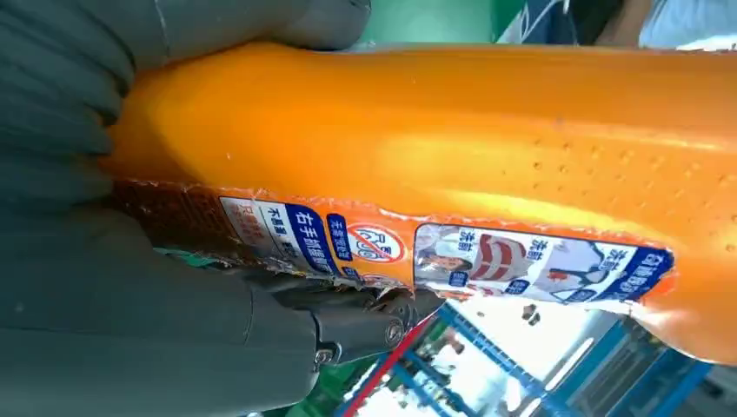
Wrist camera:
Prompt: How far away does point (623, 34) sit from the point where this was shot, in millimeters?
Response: Roughly 867 millimeters

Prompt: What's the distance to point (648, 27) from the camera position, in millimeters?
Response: Roughly 849 millimeters

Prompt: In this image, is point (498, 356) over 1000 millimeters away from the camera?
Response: Yes

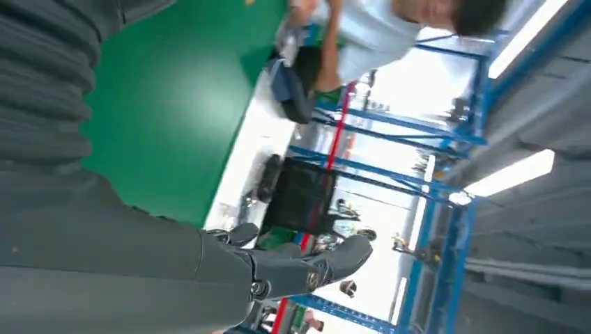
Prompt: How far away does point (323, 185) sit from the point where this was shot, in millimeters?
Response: Roughly 2081 millimeters

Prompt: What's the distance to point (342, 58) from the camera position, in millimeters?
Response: Roughly 1125 millimeters

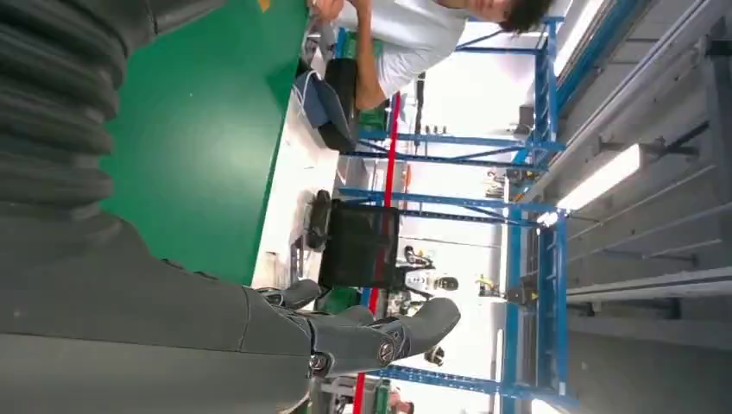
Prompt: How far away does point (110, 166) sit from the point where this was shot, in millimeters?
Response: Roughly 414 millimeters

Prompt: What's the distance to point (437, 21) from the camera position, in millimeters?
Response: Roughly 1074 millimeters

